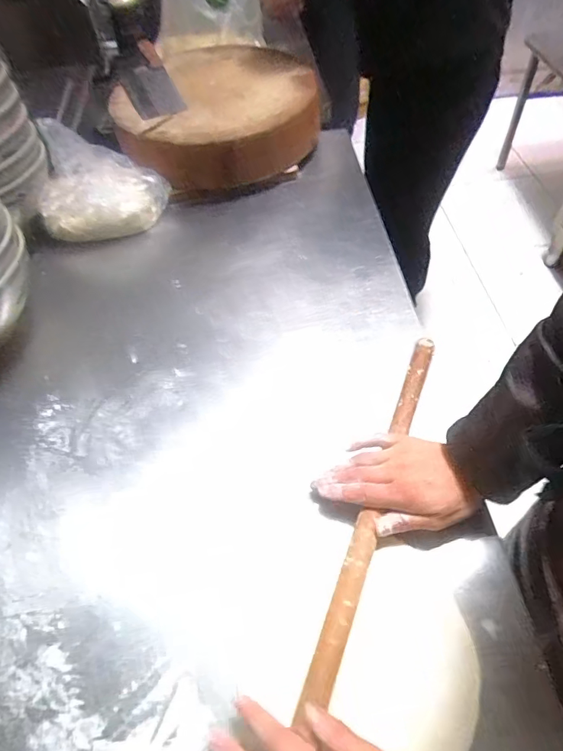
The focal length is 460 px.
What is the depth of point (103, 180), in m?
0.75
